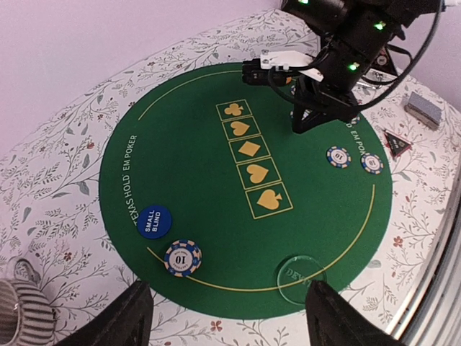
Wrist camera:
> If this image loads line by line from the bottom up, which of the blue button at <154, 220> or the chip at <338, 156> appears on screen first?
the blue button
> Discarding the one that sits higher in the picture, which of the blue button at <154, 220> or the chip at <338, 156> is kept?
the blue button
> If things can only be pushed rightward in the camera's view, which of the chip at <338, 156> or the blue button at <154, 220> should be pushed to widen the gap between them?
the chip
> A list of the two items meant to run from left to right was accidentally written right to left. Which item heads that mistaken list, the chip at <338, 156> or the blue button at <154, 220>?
the chip
